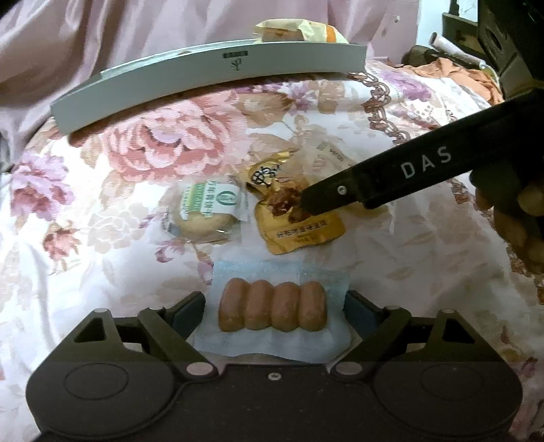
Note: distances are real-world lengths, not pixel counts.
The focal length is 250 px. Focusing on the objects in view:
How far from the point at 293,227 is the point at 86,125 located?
0.704 ft

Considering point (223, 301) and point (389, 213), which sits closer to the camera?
point (223, 301)

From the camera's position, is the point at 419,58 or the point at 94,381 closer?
the point at 94,381

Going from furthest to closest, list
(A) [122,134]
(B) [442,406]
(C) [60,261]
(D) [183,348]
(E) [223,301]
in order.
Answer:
(A) [122,134] → (C) [60,261] → (E) [223,301] → (D) [183,348] → (B) [442,406]

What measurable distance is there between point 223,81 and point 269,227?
14.8cm

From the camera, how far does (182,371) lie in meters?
0.057

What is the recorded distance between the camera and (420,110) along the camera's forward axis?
298mm

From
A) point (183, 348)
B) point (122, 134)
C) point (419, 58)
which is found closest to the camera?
point (183, 348)

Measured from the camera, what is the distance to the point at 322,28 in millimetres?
220

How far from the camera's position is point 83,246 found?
0.174 m

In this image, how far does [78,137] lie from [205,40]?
14.46 inches

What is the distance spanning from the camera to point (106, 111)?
0.572 ft

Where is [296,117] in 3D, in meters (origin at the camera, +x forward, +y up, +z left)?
(0.265, 0.132, -0.025)

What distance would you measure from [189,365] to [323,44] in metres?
0.286

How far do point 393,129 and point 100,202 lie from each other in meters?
0.356

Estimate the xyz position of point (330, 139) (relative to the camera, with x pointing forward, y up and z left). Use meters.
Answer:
(0.263, 0.105, -0.062)

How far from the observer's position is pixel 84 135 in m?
0.189

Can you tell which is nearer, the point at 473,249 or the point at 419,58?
the point at 473,249

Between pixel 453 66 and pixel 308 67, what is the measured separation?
2.095 feet

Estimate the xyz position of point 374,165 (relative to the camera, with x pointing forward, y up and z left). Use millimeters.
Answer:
(93, 27, -40)

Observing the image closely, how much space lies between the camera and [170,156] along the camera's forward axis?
22.4 cm

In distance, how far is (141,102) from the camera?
186mm

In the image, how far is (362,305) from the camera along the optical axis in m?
0.115
